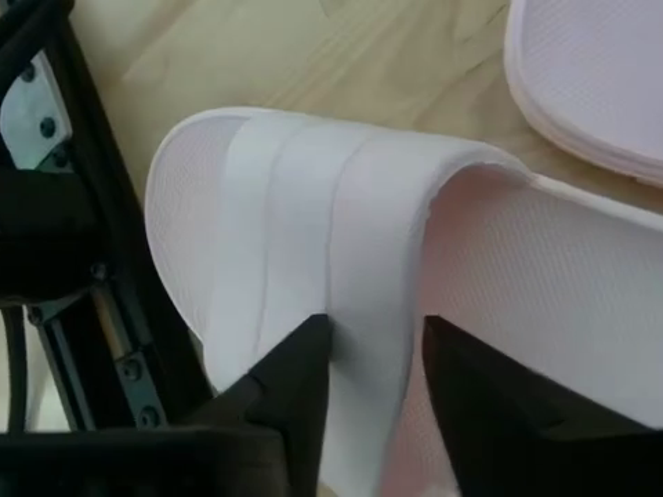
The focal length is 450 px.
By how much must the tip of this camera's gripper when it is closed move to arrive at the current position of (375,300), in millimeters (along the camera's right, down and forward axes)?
(0, -9, -11)

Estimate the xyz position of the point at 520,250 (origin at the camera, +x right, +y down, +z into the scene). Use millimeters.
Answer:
(57, 1, 135)

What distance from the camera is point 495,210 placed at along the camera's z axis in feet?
0.450

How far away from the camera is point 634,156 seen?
120mm

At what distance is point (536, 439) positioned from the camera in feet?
0.182

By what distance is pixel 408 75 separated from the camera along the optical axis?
148 mm

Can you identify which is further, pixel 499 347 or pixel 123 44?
pixel 123 44

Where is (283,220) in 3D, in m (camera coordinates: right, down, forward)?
(-0.012, -0.007, 0.116)

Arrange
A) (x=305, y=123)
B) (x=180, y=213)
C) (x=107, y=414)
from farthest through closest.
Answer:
(x=107, y=414) > (x=180, y=213) > (x=305, y=123)

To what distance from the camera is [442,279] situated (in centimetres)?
14.5

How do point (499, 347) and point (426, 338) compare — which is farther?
point (499, 347)

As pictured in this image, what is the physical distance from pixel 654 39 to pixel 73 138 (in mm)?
216

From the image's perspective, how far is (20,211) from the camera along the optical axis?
154mm

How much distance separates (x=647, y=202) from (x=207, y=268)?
133 mm

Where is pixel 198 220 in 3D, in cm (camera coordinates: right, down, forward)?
(-4.6, -1.0, 15.3)

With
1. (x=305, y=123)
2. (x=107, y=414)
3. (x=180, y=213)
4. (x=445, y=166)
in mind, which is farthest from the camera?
(x=107, y=414)

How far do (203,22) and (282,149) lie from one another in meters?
0.106

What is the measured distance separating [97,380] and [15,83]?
146 millimetres

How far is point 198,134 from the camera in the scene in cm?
15.1

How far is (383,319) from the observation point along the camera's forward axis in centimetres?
9.7

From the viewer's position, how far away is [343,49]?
6.26 inches

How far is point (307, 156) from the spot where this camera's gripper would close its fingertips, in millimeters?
46

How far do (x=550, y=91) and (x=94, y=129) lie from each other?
189mm

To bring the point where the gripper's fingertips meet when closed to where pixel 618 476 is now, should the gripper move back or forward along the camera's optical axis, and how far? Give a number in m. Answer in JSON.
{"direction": "back", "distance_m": 0.067}

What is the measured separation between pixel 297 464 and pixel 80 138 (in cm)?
18.8

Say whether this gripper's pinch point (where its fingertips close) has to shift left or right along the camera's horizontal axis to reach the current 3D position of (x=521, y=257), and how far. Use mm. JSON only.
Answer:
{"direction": "right", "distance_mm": 47}

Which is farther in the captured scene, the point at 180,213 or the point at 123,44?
the point at 123,44
